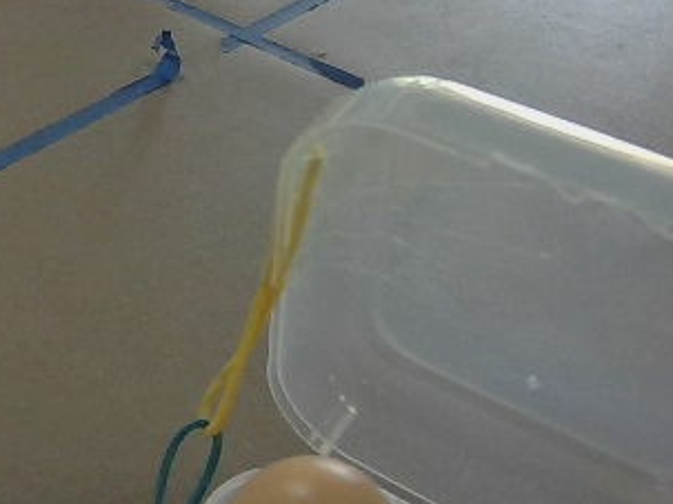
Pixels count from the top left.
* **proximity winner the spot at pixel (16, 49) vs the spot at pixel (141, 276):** the spot at pixel (141, 276)
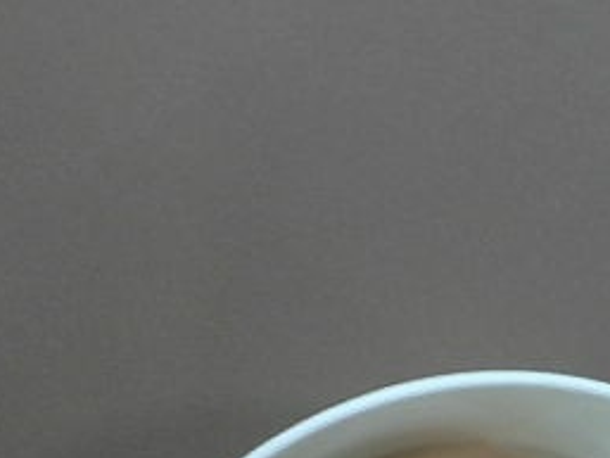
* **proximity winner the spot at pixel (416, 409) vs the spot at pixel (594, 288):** the spot at pixel (416, 409)
